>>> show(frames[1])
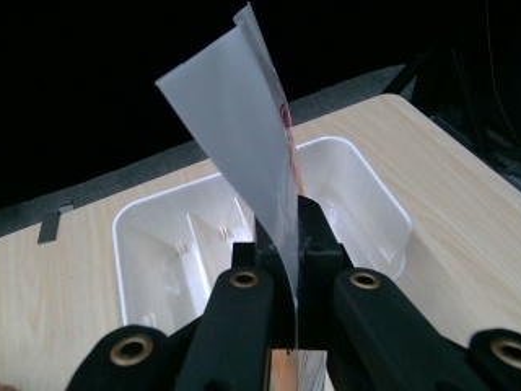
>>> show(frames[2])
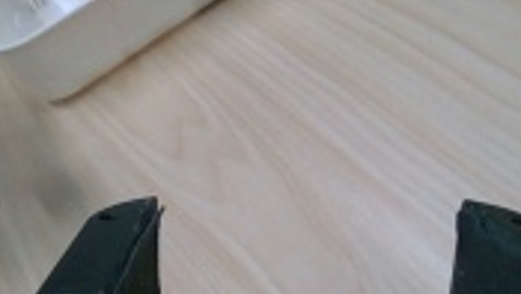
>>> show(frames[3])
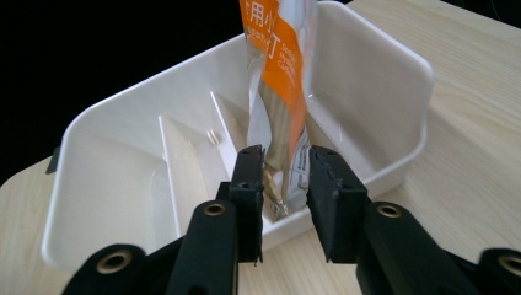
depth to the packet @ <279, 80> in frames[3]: 14 centimetres.
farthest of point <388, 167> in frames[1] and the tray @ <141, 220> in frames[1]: Point <388, 167> in frames[1].
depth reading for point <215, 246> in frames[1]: 38 centimetres.
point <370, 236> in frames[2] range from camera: 25 centimetres.
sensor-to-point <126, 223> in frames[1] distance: 32 centimetres.
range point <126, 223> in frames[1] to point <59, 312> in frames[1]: 14 centimetres.
